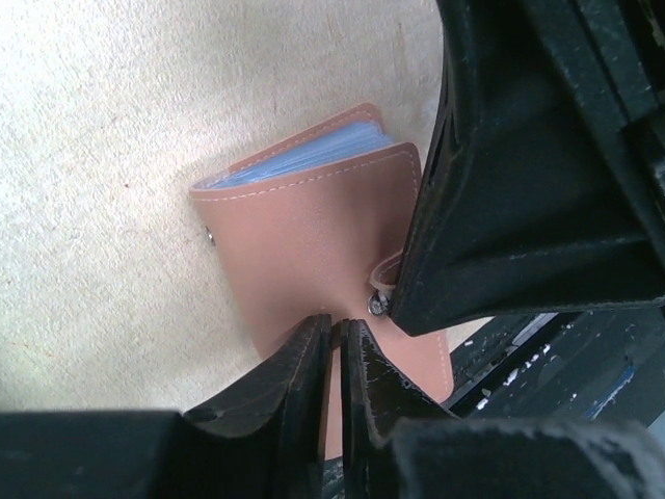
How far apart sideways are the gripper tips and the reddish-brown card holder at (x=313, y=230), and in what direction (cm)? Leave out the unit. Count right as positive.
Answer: -0.6
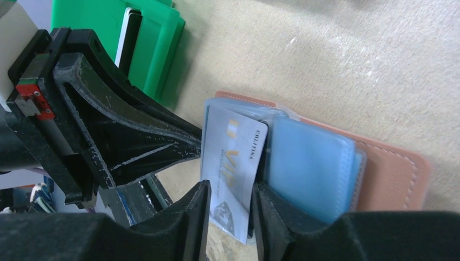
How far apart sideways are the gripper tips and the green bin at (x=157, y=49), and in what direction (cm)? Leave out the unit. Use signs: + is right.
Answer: -6.5
